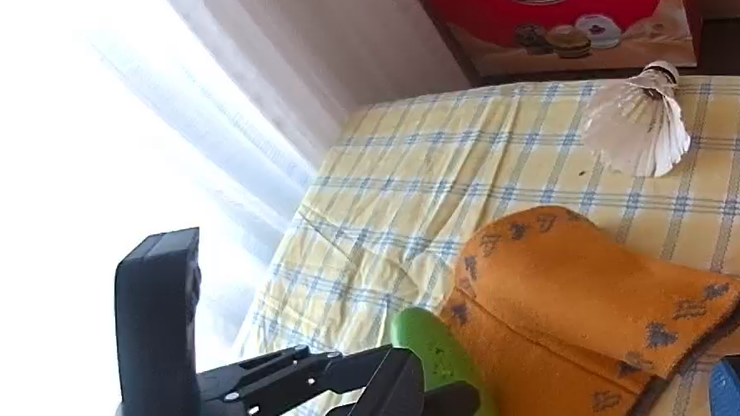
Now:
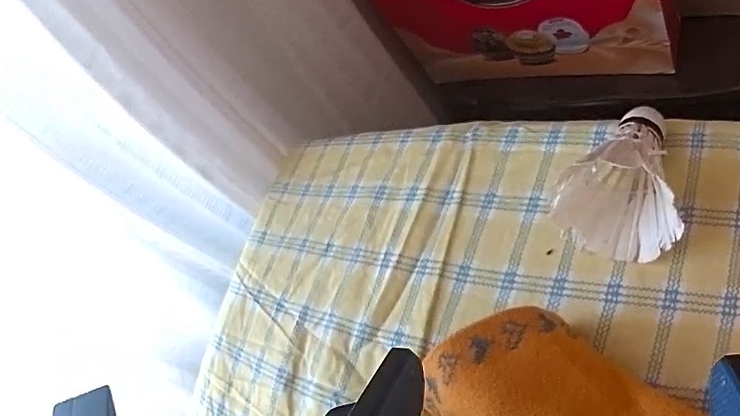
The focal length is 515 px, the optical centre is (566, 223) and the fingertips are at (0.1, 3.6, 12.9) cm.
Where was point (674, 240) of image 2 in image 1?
[683, 154]
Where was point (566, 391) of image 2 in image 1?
[589, 257]
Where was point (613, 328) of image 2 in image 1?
[632, 228]
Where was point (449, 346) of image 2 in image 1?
[492, 228]
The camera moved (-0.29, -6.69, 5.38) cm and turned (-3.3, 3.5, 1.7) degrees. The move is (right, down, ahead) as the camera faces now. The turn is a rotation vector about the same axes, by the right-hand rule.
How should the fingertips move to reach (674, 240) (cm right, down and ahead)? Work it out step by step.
Match in image 1: (683, 154)
Lens distortion: small
Corrected for the turn = (683, 154) rotated by (3.3, -3.5, -1.7) degrees = (649, 122)
Parallax in y = 122 - 240 = -118 px
Pixels from centre = 122 - 223 = -101 px
Depth = (focal length * move down - pixels from centre * move ahead) / parallax = (515 * (-6.69) - (-101) * 5.38) / (-118) = (-3445.35 - (-543.38)) / (-118) = -2901.97 / (-118) = 24.6 cm
Right of the camera = (x - centre x) * depth / focal length = (674 - 566) * 24.6 / 515 = 5.2 cm
Down from the camera = (y - centre y) * depth / focal length = (240 - 223) * 24.6 / 515 = 0.8 cm
From the fingertips = (right, down, depth) - fingertips = (5.2, 0.8, 24.6) - (0.1, 3.6, 12.9) = (5.1, -2.8, 11.7) cm
Between the fingers? no
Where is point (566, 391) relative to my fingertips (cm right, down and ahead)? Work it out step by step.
Match in image 1: (589, 257)
Lens distortion: small
Corrected for the turn = (589, 257) rotated by (3.3, -3.5, -1.7) degrees = (558, 227)
Parallax in y = 227 - 391 = -164 px
Pixels from centre = 227 - 223 = 4 px
Depth = (focal length * move down - pixels from centre * move ahead) / parallax = (515 * (-6.69) - 4 * 5.38) / (-164) = (-3445.35 - 21.52) / (-164) = -3466.87 / (-164) = 21.1 cm
Right of the camera: about 0.0 cm
Down from the camera: about 7.2 cm
From the fingertips = (right, down, depth) - fingertips = (0.0, 7.2, 21.1) - (0.1, 3.6, 12.9) = (-0.1, 3.6, 8.2) cm
Between the fingers? no
